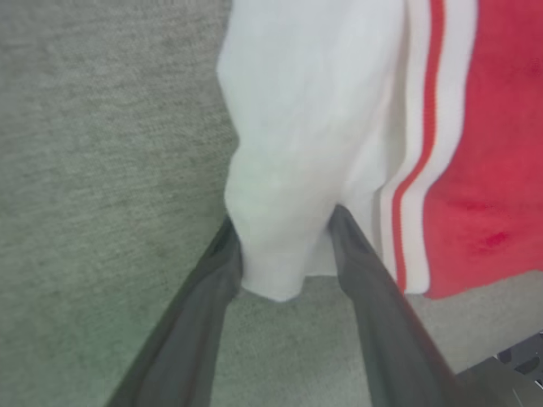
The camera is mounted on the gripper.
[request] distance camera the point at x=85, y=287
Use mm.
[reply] 92 millimetres
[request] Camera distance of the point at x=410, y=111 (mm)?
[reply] 88 millimetres
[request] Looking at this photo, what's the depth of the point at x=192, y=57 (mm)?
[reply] 79 millimetres
